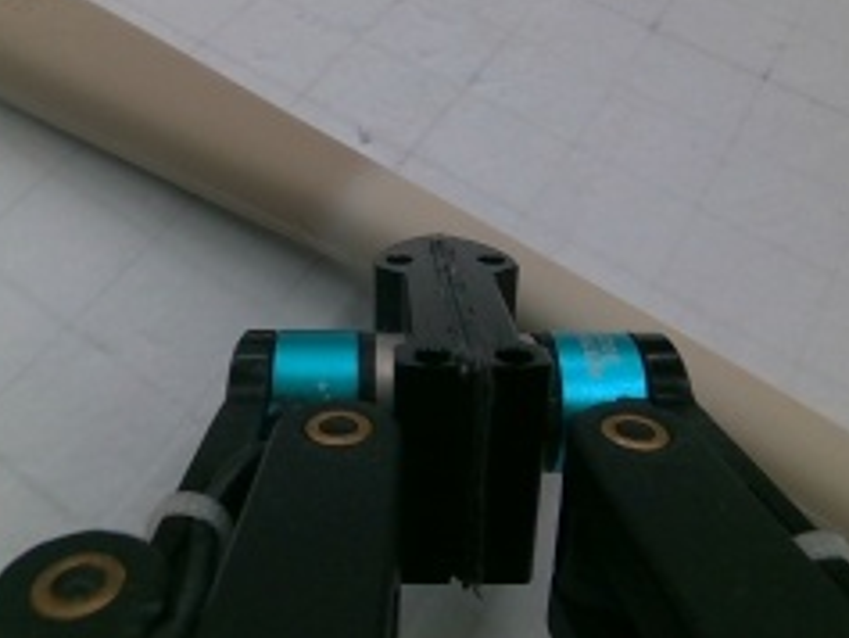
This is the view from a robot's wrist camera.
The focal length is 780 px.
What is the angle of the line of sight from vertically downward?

30 deg

